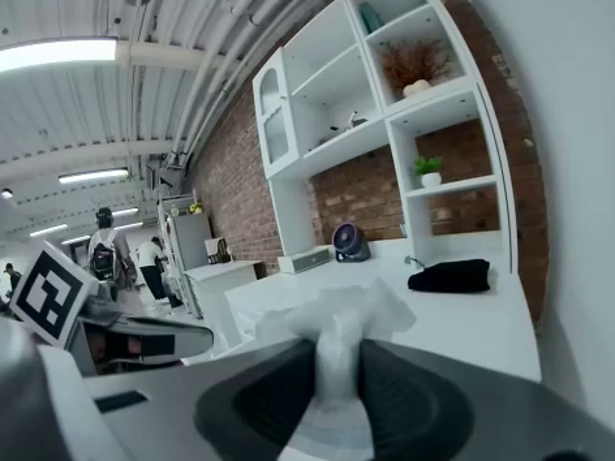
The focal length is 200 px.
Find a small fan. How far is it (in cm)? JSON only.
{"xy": [351, 244], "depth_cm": 88.7}
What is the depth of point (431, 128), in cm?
62.8
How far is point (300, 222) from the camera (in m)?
1.140
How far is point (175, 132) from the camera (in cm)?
237.8
